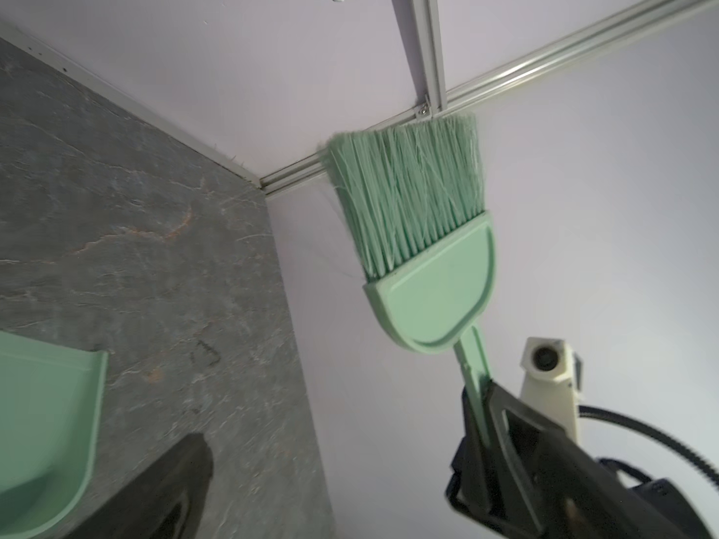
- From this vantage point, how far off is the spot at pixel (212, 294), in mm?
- 461 millimeters.
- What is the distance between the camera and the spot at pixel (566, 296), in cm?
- 56.7 centimeters.
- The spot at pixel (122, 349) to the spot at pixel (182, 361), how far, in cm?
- 7.1 centimeters.
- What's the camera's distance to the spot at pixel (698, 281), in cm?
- 51.4 centimeters.
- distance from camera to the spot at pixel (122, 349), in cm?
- 32.4 centimeters.
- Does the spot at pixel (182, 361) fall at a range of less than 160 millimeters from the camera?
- No.
